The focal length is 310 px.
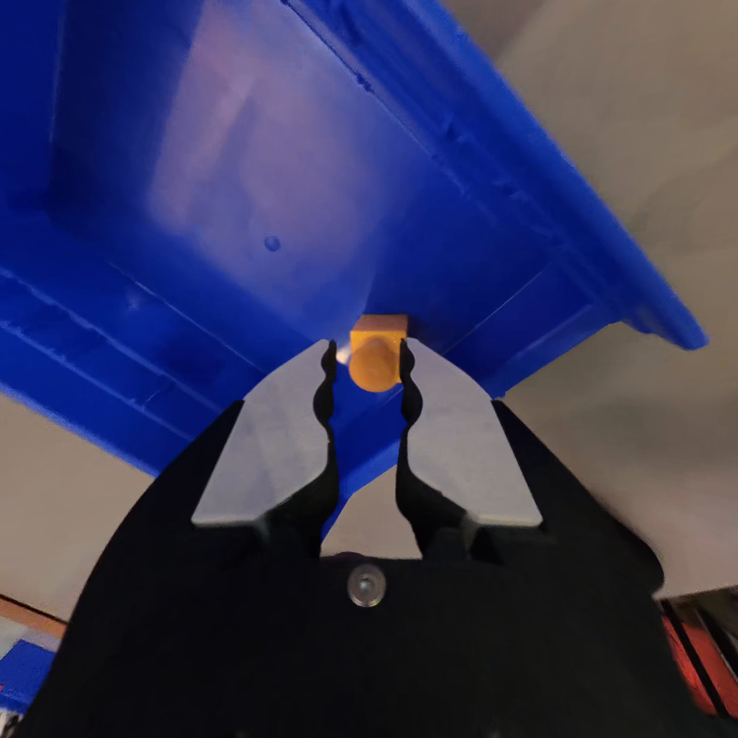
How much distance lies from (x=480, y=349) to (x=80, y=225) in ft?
0.885

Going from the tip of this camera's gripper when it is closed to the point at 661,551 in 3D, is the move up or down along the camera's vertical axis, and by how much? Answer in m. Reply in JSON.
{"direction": "down", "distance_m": 0.177}

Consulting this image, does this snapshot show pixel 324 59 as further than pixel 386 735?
Yes

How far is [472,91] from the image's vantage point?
6.9 centimetres

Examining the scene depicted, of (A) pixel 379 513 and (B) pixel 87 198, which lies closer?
(B) pixel 87 198

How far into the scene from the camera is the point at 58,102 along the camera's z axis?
16.9cm

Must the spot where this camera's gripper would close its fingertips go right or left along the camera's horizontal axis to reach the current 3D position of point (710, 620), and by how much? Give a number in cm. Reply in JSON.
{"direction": "right", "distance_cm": 167.2}

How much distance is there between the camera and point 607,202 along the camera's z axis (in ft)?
0.507

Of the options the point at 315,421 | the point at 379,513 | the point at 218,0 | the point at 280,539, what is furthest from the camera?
the point at 379,513

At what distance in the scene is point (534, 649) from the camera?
0.139ft

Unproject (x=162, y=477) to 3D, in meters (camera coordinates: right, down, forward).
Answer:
(-0.047, 0.025, 0.070)

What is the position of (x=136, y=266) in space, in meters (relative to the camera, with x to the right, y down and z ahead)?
(-0.161, -0.071, 0.215)

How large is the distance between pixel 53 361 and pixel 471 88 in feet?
0.724

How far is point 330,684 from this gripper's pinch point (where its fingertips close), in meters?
0.115

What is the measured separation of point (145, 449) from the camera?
16.9cm

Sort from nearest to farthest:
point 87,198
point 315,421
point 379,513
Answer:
point 315,421 < point 87,198 < point 379,513

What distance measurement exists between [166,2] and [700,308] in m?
0.308

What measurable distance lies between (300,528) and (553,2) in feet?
0.688

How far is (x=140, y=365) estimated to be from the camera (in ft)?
0.627

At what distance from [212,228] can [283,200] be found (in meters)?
0.052

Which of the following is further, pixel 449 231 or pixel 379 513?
pixel 379 513

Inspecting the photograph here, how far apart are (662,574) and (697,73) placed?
14.29 inches

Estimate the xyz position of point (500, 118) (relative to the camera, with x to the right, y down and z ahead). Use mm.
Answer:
(29, -56, 69)

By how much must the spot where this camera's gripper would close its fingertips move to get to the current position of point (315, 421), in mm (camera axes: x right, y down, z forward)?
(-15, 25, -58)

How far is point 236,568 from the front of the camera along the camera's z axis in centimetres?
5.1

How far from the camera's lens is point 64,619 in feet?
3.096

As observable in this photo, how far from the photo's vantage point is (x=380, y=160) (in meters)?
0.159
